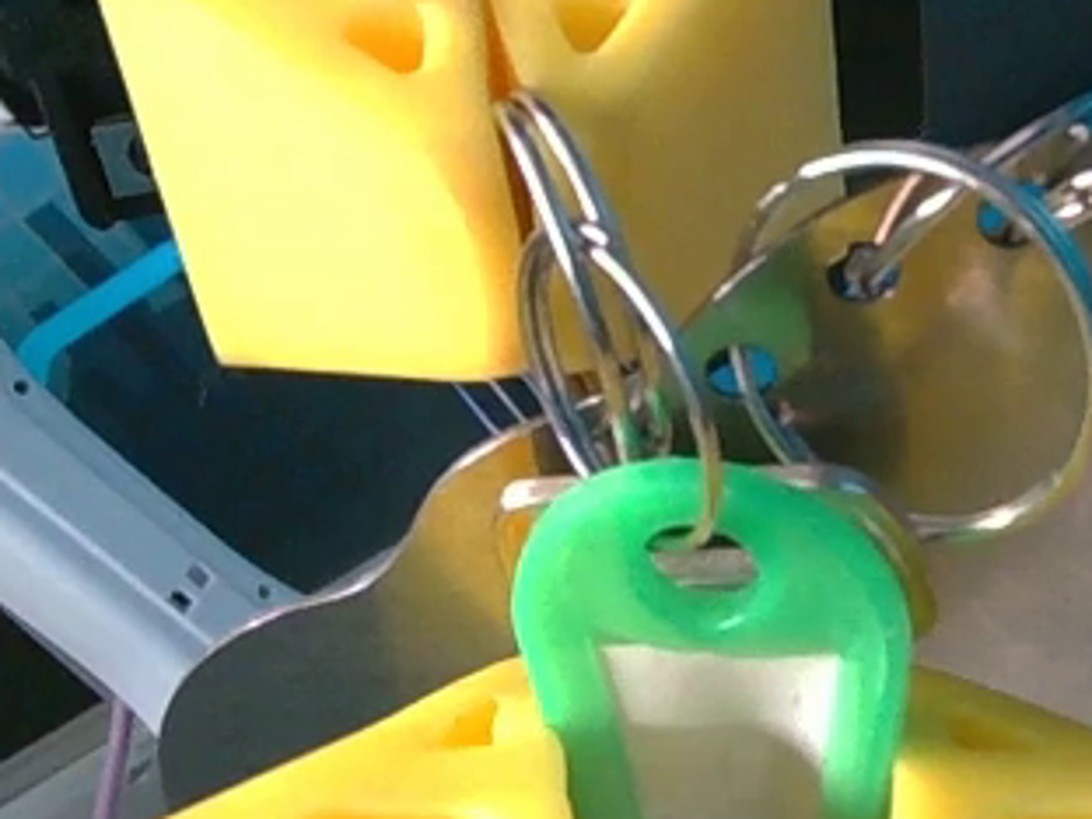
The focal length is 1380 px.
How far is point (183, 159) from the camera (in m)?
0.092
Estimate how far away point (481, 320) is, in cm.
8.0
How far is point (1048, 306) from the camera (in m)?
0.103
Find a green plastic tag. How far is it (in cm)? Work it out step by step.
Position in the image: (722, 705)
Opposite edges: (540, 705), (893, 756)
Size in pixels = sqrt((893 - 540)^2 + (756 - 705)^2) = 357 px
True size: about 1.9 cm
Distance from the camera = focal length * true size / size in pixels = 1380 * 1.9 / 357 = 7.3 cm
